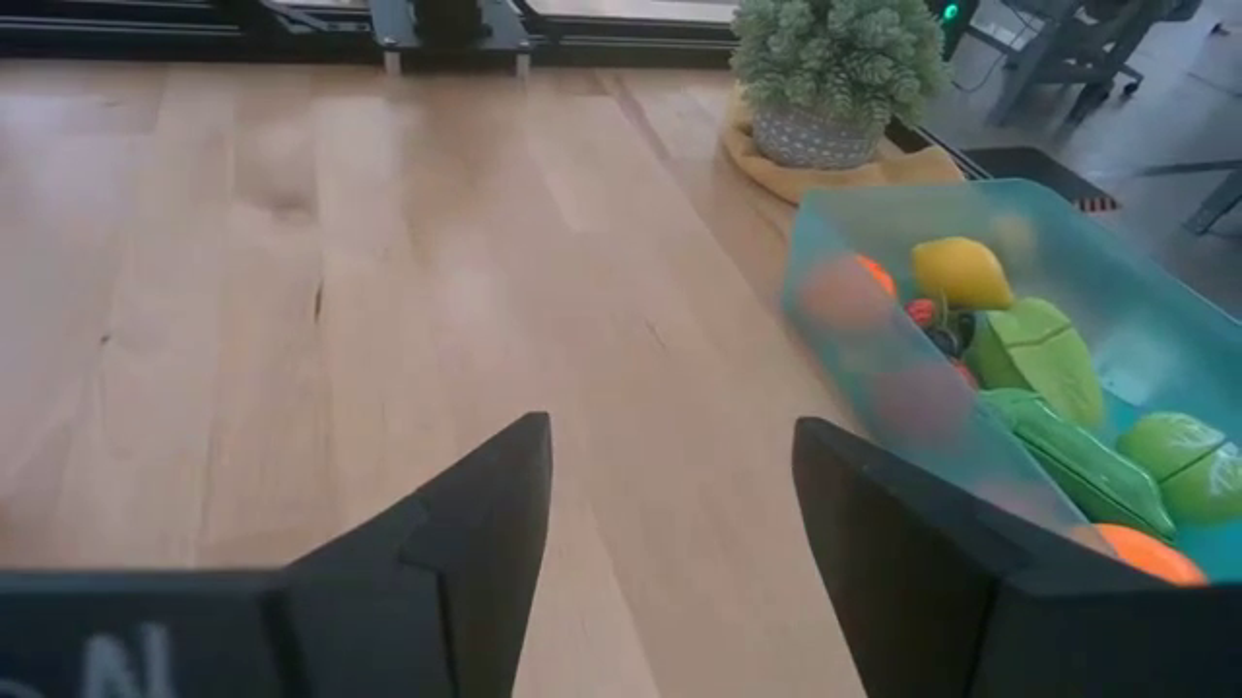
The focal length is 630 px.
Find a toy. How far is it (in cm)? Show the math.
Pixel: (1184, 452)
Opposite edges: (1163, 489), (1226, 437)
Apparent span = √((1226 - 1163)² + (489 - 437)²) = 82 px
True span ≈ 3.6 cm
Depth = focal length · true span / apparent span = 630 · 3.6 / 82 = 27.7 cm
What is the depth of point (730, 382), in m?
0.326
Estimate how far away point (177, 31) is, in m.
0.465
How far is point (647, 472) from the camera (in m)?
0.280
